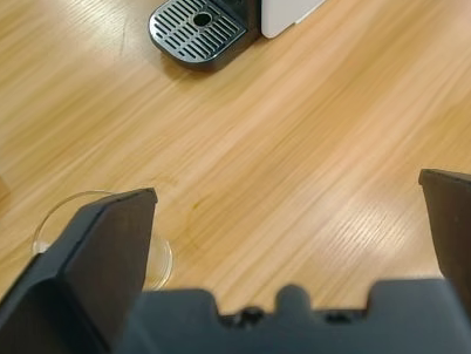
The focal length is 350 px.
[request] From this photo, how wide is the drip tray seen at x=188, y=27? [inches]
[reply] 3.3 in
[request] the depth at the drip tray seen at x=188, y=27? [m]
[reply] 0.347 m
